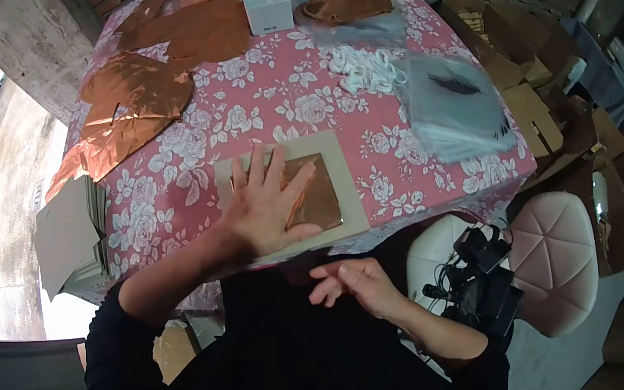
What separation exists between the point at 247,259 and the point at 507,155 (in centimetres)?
47.0

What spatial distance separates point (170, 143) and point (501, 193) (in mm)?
676

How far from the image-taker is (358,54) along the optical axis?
1.364 feet

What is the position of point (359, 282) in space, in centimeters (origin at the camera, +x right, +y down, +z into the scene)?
(6.0, 10.8, 31.6)

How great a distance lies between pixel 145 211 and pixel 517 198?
1.511m

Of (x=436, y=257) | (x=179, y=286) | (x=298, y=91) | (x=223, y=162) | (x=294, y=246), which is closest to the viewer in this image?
(x=179, y=286)

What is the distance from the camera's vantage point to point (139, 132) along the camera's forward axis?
40.2 cm

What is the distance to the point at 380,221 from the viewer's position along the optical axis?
35.7 cm

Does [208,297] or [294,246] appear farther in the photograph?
[208,297]

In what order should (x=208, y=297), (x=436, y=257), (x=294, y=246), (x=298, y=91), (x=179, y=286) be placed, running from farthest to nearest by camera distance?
(x=208, y=297)
(x=436, y=257)
(x=298, y=91)
(x=294, y=246)
(x=179, y=286)

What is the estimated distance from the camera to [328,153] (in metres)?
0.387

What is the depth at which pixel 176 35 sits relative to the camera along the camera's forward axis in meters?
0.500

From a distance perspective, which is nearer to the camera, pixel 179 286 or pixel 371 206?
pixel 179 286

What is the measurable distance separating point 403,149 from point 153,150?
0.415 meters

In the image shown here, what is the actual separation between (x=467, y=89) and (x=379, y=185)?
29.0 cm

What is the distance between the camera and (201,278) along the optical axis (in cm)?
28.7

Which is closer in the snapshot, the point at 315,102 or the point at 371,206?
the point at 371,206

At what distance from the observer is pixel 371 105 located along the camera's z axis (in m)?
0.415

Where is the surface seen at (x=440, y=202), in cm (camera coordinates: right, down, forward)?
(19.5, 1.2, 36.8)

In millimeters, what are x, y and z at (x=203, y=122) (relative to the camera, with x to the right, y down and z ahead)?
(-182, -123, 410)

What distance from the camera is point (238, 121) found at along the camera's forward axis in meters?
0.409

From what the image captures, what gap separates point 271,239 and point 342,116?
0.225m

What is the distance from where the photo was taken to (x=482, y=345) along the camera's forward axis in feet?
0.923
